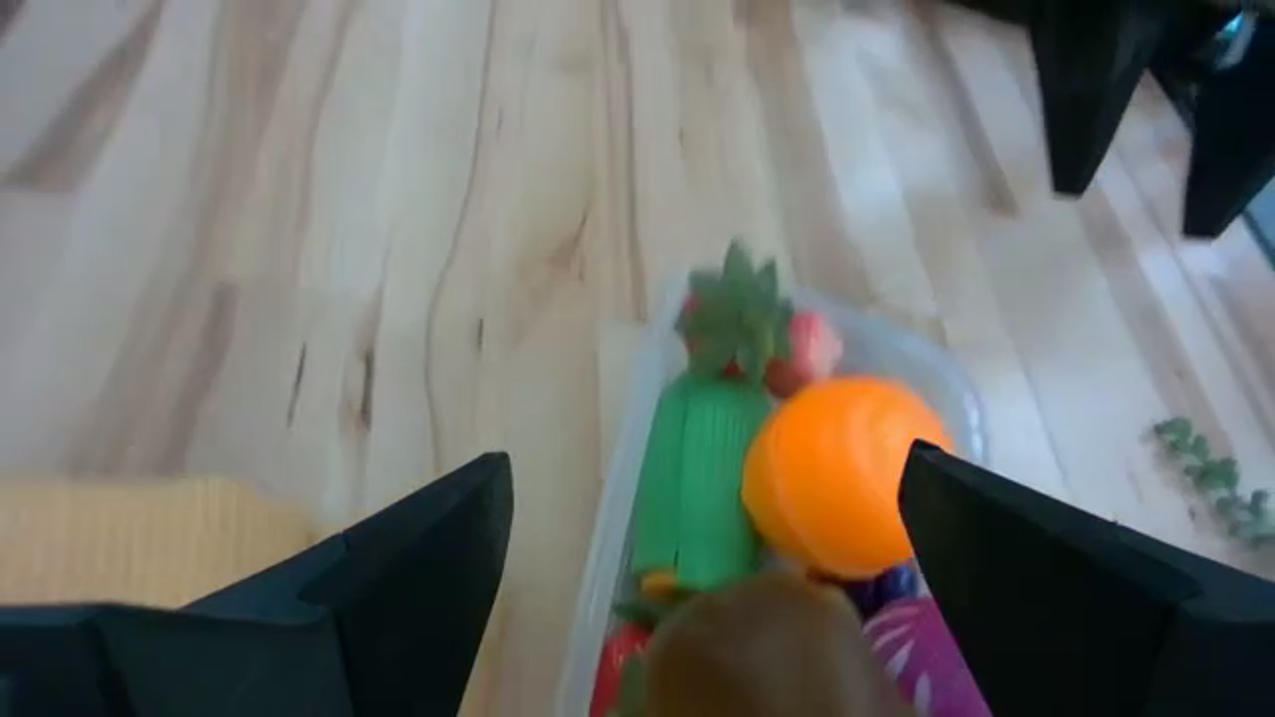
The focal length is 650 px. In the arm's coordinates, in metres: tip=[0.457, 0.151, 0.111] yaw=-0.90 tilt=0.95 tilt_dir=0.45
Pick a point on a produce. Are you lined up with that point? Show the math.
Produce: pixel (692, 530)
Spot straight below the gripper: (576, 611)
Error right in the picture: about 0.020 m
Error up in the picture: about 0.012 m
Picture right, in the arm's axes = (cos(yaw), sin(yaw)) = (cos(-0.90), sin(-0.90)) = (0.622, -0.783)
Picture up, in the arm's axes = (-sin(yaw), cos(yaw)) = (0.783, 0.622)
Move = error right * picture right + error up * picture up = 0.020 * (0.622, -0.783) + 0.012 * (0.783, 0.622) = (0.022, -0.008) m
Target = tip + move = (0.457, 0.151) + (0.022, -0.008) = (0.479, 0.143) m
Distance to move = sqrt(0.022^2 + (-0.008)^2) = 0.023 m
Lined up (within 0.02 m)? 0.023 >= 0.02, so no
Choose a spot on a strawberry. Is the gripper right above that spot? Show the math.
Strawberry: pixel (811, 329)
Spot straight below the gripper: (576, 611)
Error right in the picture: about 0.063 m
Error up in the picture: about 0.081 m
Picture right, in the arm's axes = (cos(yaw), sin(yaw)) = (cos(-0.90), sin(-0.90)) = (0.622, -0.783)
Picture up, in the arm's axes = (-sin(yaw), cos(yaw)) = (0.783, 0.622)
Move = error right * picture right + error up * picture up = 0.063 * (0.622, -0.783) + 0.081 * (0.783, 0.622) = (0.103, 0.001) m
Target = tip + move = (0.457, 0.151) + (0.103, 0.001) = (0.560, 0.152) m
Distance to move = sqrt(0.103^2 + 0.001^2) = 0.103 m
Lined up (within 0.02 m)? 0.103 >= 0.02, so no
